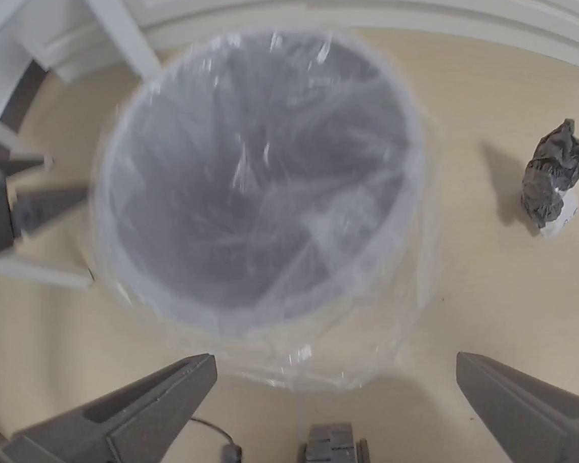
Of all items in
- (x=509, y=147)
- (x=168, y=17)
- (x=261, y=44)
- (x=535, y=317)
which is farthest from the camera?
(x=168, y=17)

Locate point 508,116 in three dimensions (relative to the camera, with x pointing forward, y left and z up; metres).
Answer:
(0.375, -0.419, 0.229)

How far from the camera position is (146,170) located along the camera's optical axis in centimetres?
19.9

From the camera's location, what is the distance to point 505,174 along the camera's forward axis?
35.1cm

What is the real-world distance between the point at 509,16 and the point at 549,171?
425 mm

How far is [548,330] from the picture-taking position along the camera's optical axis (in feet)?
0.90

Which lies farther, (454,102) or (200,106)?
(454,102)

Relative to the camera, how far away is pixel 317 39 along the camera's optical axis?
0.19m

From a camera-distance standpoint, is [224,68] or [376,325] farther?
[376,325]

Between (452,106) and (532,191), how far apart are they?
226mm

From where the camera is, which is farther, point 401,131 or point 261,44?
point 261,44

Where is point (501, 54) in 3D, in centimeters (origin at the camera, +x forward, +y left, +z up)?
(41.3, -48.0, 42.3)

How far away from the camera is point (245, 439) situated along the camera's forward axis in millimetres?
325

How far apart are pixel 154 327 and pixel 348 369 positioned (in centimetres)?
30.8

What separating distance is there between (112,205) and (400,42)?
1.989 feet

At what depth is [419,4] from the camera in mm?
393

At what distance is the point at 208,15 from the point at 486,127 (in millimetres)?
632

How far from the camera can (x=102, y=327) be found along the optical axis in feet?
1.35

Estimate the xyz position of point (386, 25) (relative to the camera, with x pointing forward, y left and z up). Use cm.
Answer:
(46.5, -20.2, 46.6)

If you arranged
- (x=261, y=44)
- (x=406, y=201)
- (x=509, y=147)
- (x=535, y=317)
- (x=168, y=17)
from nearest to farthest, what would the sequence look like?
(x=406, y=201)
(x=261, y=44)
(x=535, y=317)
(x=509, y=147)
(x=168, y=17)

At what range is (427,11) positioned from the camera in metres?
0.41

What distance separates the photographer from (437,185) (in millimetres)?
368

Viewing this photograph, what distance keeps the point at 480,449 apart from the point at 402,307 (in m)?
0.26
